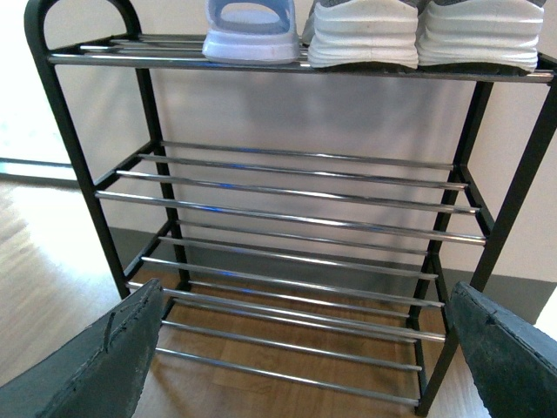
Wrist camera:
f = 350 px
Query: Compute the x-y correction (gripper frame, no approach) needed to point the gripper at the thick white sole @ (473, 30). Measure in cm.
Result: Right: 13.8 centimeters; up: 5.9 centimeters.
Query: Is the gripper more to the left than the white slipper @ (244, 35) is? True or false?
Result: False.
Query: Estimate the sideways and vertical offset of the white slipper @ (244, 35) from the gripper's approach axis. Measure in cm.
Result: Left: 4.0 centimeters; up: 5.3 centimeters.
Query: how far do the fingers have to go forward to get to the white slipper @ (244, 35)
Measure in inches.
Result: 10.8 inches.
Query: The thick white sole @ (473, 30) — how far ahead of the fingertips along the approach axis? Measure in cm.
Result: 21.9 centimeters.
